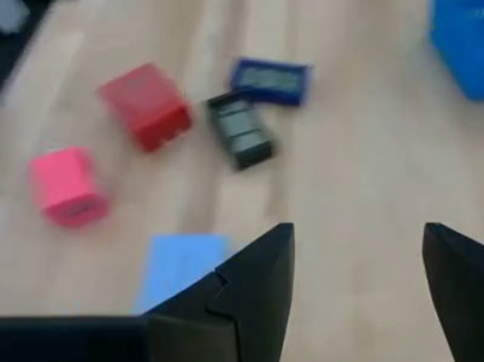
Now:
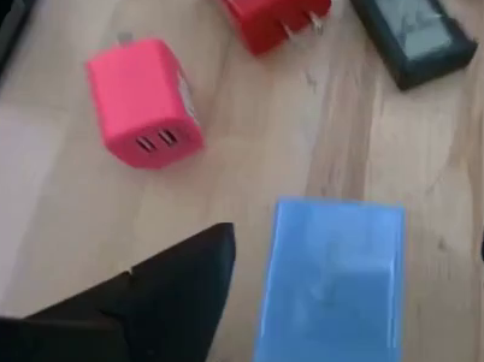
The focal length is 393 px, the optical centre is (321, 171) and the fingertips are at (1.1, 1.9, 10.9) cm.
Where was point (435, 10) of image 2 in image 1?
[254, 124]
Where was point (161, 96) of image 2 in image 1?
[81, 182]
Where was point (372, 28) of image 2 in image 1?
[220, 134]
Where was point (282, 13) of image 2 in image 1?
[160, 129]
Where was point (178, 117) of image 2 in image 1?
[93, 193]
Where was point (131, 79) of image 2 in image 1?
[61, 173]
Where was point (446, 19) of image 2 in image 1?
[259, 129]
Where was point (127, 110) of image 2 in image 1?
[58, 190]
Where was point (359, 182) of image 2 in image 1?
[209, 226]
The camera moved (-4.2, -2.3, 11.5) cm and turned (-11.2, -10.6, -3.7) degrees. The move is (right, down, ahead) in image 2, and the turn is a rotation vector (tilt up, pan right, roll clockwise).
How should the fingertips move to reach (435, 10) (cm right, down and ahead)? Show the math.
In image 1: (254, 124)
Lens distortion: small
With the camera's turn undone = (254, 124) rotated by (11.2, 10.6, 3.7) degrees = (332, 42)
Shift in x = 332 - 435 = -103 px
Pixels from centre = 332 - 321 = 11 px
Depth = (focal length · move right - pixels from centre · move ahead) / shift = (393 · (-4.2) - 11 · 11.5) / (-103) = (-1650.6 - 126.5) / (-103) = -1777.1 / (-103) = 17.3 cm
Right of the camera = (x - centre x) · depth / focal length = (435 - 321) · 17.3 / 393 = 5.0 cm
Down from the camera = (y - centre y) · depth / focal length = (10 - 171) · 17.3 / 393 = -7.1 cm
From the fingertips = (right, down, depth) - fingertips = (5.0, -7.1, 17.3) - (1.1, 1.9, 10.9) = (3.9, -9.0, 6.4) cm
Would closing now pinch that exact spot? no
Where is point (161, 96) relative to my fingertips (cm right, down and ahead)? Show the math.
In image 1: (81, 182)
Lens distortion: small, but the point shifts too little to triangulate reliably
Depth ≈ 14.3 cm
Right of the camera = (x - centre x) · depth / focal length = (161 - 321) · 14.3 / 393 = -5.8 cm
Down from the camera = (y - centre y) · depth / focal length = (96 - 171) · 14.3 / 393 = -2.7 cm
From the fingertips = (right, down, depth) - fingertips = (-5.8, -2.7, 14.3) - (1.1, 1.9, 10.9) = (-6.9, -4.6, 3.4) cm
Would closing now pinch that exact spot? no
